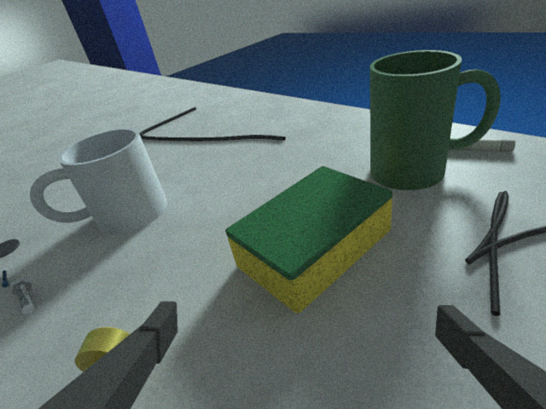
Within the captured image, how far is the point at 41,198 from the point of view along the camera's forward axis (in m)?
0.301

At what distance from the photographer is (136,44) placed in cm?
165.5

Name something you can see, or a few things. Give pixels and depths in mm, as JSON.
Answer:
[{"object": "bolt", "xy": [23, 294], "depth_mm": 262}, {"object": "mug", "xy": [421, 116], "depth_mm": 263}, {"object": "sponge", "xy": [310, 234], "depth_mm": 222}, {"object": "coin", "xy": [8, 247], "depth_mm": 331}]

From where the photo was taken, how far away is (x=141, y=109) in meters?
0.630

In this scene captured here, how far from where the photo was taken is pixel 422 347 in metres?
0.189

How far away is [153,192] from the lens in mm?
326

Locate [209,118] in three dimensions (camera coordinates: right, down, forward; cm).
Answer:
(-9.8, -13.2, 53.2)

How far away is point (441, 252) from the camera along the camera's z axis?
0.241 metres

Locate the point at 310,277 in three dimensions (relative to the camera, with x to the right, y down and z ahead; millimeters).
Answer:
(23, 44, 210)

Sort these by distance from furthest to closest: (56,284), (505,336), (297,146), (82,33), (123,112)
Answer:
(82,33), (123,112), (297,146), (56,284), (505,336)

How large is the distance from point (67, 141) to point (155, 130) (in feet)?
0.507

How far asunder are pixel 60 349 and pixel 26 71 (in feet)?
4.505

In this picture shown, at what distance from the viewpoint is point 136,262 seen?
28.6 cm

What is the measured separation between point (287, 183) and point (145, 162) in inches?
5.35

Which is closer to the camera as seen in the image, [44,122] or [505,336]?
[505,336]

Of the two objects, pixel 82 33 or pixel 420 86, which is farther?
pixel 82 33

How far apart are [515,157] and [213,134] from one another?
351 mm

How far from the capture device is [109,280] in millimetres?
273
